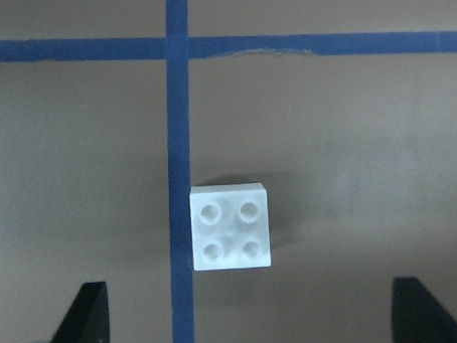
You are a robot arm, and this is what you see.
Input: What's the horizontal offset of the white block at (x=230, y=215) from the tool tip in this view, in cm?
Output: left: 0.4 centimetres
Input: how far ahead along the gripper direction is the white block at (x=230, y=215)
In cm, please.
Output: 3.7 centimetres
